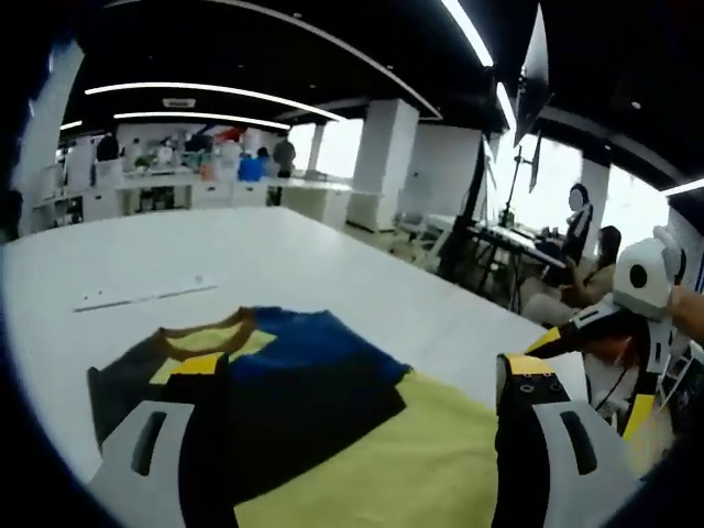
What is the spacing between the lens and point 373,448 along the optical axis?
0.145 m

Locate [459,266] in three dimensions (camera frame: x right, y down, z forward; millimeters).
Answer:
(323, 23, 735)

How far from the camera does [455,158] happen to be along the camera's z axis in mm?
3999

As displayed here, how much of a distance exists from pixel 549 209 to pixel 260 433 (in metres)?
4.368

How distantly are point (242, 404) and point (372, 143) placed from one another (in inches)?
177.26

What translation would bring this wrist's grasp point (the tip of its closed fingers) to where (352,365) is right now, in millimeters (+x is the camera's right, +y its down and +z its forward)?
(-8, 64, 110)

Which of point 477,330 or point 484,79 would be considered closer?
point 477,330

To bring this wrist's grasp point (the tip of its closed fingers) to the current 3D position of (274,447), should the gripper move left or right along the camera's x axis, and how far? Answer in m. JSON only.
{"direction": "left", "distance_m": 0.065}

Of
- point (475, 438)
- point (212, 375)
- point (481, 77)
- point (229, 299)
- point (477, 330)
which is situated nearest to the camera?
point (212, 375)

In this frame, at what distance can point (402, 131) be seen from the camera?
383.8 centimetres

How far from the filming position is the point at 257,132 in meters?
5.189

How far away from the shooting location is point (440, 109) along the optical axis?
3.758m

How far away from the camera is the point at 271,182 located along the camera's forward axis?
8.289ft

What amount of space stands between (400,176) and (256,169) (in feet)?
9.318

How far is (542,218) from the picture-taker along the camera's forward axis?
3012 millimetres

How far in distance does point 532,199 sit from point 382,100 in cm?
325.9

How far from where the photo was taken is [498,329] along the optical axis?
0.363 meters

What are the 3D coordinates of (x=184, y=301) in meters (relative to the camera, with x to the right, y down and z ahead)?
(-0.260, 0.061, 0.264)

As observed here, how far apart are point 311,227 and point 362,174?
3.787 metres

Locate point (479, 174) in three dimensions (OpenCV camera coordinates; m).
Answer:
(0.359, -0.263, 0.621)

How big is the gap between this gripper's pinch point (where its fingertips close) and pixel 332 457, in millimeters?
104

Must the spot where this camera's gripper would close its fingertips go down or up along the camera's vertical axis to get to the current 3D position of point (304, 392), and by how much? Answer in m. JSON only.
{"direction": "down", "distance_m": 0.073}

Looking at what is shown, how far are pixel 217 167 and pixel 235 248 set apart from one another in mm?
1893

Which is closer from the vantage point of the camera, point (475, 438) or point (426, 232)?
point (475, 438)

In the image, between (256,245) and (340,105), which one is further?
(340,105)

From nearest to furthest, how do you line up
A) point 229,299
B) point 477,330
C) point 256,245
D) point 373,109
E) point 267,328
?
point 267,328
point 229,299
point 477,330
point 256,245
point 373,109

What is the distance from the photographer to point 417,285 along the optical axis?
1.605 ft
